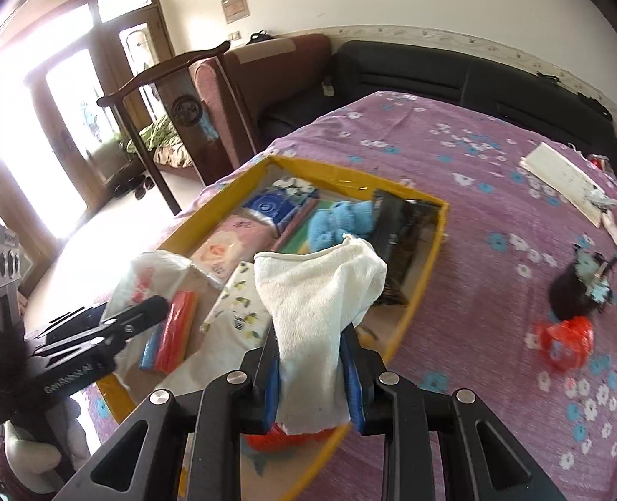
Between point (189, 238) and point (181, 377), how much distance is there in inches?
6.17

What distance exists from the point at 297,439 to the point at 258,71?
1.467m

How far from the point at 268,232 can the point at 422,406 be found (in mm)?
218

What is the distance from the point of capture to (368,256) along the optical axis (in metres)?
0.127

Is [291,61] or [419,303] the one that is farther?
[291,61]

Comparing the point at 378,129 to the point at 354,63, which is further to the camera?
the point at 354,63

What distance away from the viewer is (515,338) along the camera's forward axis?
16.0 centimetres

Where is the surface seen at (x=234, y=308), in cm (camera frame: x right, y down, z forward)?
(-5.9, 4.6, 19.3)

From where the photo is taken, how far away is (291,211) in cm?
26.7

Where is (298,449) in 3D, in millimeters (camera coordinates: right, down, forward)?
(-7, 135, 135)

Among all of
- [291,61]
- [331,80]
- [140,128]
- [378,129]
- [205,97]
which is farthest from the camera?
[140,128]

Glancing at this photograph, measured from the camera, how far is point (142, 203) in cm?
198.1

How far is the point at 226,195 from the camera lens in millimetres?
288

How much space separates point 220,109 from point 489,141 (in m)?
1.189

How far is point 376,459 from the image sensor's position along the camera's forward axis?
0.416 ft

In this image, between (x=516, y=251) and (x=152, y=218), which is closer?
(x=516, y=251)

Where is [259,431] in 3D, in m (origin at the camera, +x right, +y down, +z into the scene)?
(-0.015, 0.054, 0.062)

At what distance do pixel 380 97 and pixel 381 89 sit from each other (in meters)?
0.930

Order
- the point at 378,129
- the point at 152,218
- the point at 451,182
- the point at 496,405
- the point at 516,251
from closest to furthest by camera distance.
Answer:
the point at 496,405, the point at 516,251, the point at 451,182, the point at 378,129, the point at 152,218

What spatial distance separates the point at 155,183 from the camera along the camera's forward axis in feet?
2.137

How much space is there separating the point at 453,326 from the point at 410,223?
3.77 inches

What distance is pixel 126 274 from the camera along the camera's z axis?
16.4 cm

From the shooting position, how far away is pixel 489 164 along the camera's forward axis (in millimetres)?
326
